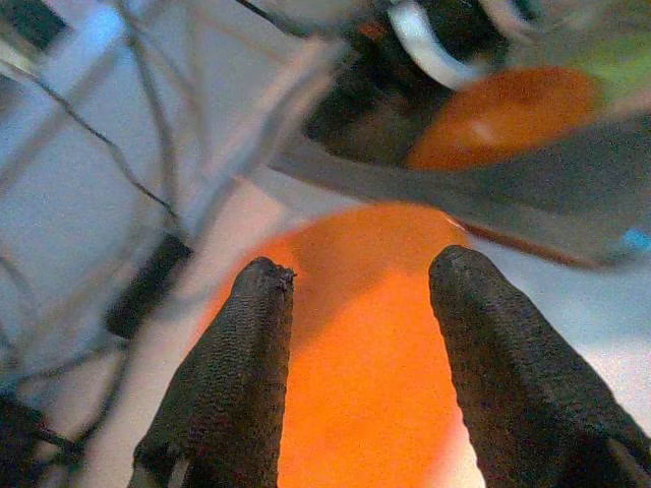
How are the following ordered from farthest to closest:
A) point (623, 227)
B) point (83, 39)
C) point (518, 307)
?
point (83, 39)
point (623, 227)
point (518, 307)

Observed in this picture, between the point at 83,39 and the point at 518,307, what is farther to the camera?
the point at 83,39

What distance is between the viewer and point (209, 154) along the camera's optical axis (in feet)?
1.766

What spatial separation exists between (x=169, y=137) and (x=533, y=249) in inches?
17.64

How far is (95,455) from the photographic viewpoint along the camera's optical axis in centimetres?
36.6

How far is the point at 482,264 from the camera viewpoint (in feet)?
0.280

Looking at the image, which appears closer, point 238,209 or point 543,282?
point 543,282

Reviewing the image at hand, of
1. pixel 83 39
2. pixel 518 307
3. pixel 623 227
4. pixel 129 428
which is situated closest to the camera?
pixel 518 307

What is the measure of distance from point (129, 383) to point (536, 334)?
0.430 metres

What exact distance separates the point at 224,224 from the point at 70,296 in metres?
0.212

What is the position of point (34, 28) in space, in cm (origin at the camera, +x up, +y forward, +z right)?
(24.6, 45.3, -32.9)

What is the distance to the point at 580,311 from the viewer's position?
15.3 cm

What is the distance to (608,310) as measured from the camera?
0.147 metres

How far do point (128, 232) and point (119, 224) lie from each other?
0.047ft

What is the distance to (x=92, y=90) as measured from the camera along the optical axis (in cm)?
44.4

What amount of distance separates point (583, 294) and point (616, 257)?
0.058ft

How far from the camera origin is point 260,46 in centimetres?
52.3

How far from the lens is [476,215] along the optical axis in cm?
20.9

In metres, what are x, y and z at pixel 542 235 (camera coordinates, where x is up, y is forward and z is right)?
(0.006, 0.176, 0.092)

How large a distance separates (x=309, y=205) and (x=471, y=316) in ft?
0.973

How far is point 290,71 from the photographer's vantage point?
55.3 centimetres

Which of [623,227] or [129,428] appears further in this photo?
[129,428]

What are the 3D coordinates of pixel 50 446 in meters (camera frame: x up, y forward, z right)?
(-0.192, 0.398, -0.271)
